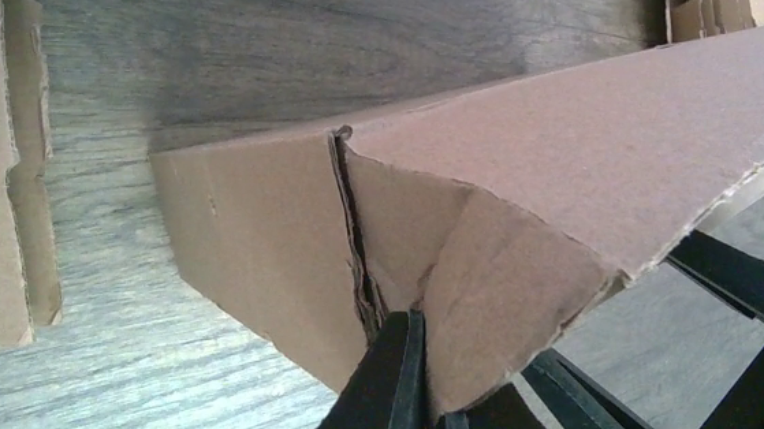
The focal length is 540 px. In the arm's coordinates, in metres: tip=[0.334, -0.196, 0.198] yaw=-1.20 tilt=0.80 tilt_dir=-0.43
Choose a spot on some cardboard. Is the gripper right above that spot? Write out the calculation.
Cardboard: pixel (509, 204)
Going straight down, the gripper lands at: (335, 308)
Gap right in the image ≈ -0.006 m, after correcting for the viewing angle (in raw pixels, the point is right of the landing spot)
Gap up in the image ≈ 0.025 m
Image right, in the arm's axes = (cos(yaw), sin(yaw)) = (cos(-1.20), sin(-1.20)) = (0.362, -0.932)
Image up, in the arm's axes = (-sin(yaw), cos(yaw)) = (0.932, 0.362)
Move = gap right × image right + gap up × image up = -0.006 × (0.362, -0.932) + 0.025 × (0.932, 0.362) = (0.021, 0.015) m
New position = tip + move = (0.334, -0.196) + (0.021, 0.015) = (0.355, -0.181) m
Distance to move = √(0.021² + 0.015²) = 0.026 m
Lined up (within 0.02 m)? 0.026 ≥ 0.02, so no
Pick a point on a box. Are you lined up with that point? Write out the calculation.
Box: pixel (19, 278)
Going straight down, the gripper lands at: (335, 308)
Gap right in the image ≈ -0.061 m
Gap up in the image ≈ 0.000 m
Image right, in the arm's axes = (cos(yaw), sin(yaw)) = (cos(-1.20), sin(-1.20)) = (0.362, -0.932)
Image up, in the arm's axes = (-sin(yaw), cos(yaw)) = (0.932, 0.362)
Move = gap right × image right + gap up × image up = -0.061 × (0.362, -0.932) + 0.000 × (0.932, 0.362) = (-0.022, 0.057) m
New position = tip + move = (0.334, -0.196) + (-0.022, 0.057) = (0.312, -0.139) m
Distance to move = √((-0.022)² + 0.057²) = 0.061 m
Lined up (within 0.02 m)? 0.061 ≥ 0.02, so no
